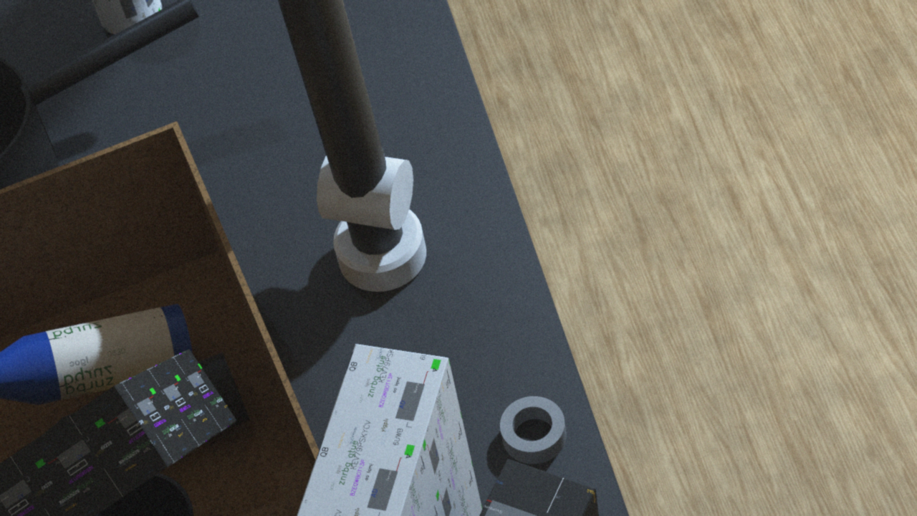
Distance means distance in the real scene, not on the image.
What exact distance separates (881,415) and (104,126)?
0.99m

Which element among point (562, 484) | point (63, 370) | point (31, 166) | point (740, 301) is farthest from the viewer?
point (740, 301)

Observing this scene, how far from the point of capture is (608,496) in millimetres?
1366

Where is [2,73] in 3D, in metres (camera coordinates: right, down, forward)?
(-0.423, -0.171, 1.619)

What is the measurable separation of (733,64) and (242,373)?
1.19 metres

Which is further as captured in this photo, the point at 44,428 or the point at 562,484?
the point at 44,428

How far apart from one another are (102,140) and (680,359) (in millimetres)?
834

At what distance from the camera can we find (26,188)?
1.41 meters

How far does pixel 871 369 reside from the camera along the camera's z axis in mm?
2129

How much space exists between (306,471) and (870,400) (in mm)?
930

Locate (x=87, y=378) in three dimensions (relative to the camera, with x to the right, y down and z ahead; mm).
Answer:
(-297, 97, 1401)

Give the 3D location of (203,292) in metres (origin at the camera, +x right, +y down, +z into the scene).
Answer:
(-0.224, 0.030, 1.530)

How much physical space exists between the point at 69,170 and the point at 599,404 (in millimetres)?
915

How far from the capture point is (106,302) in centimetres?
153.6

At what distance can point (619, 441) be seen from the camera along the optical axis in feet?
6.93

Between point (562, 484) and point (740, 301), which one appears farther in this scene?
point (740, 301)

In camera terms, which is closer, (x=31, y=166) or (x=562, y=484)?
(x=562, y=484)

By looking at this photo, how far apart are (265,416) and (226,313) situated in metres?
0.12

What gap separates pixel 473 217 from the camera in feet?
5.08

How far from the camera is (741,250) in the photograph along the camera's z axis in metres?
2.26

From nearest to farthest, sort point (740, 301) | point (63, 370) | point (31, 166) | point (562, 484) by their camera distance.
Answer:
1. point (562, 484)
2. point (63, 370)
3. point (31, 166)
4. point (740, 301)

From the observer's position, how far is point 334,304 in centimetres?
150.9

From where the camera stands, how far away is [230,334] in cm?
149.9
